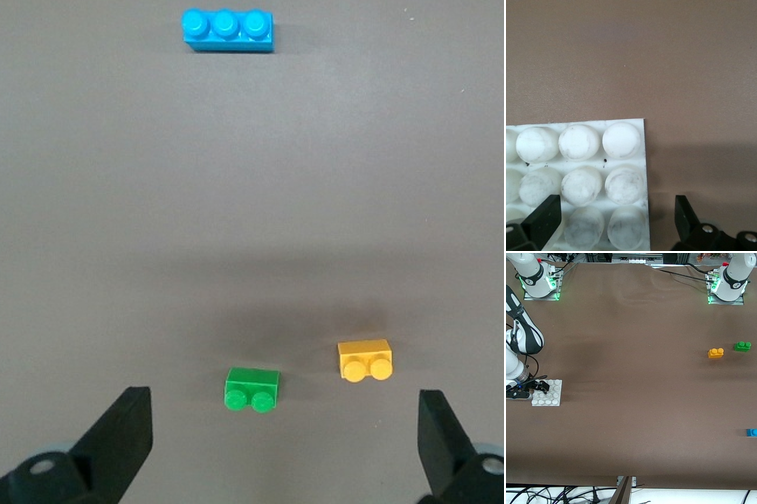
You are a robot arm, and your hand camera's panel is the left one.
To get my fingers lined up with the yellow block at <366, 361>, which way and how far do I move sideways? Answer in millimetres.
Right: 70 millimetres.

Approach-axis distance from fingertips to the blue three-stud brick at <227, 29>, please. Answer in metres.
0.330 metres.

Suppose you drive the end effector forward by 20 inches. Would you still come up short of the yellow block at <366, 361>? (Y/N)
N.

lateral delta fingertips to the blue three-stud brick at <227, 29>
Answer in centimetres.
Left: 8.3 centimetres.

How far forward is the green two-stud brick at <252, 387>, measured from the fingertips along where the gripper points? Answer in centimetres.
36.4 centimetres.

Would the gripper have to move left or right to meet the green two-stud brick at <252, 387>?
Left.

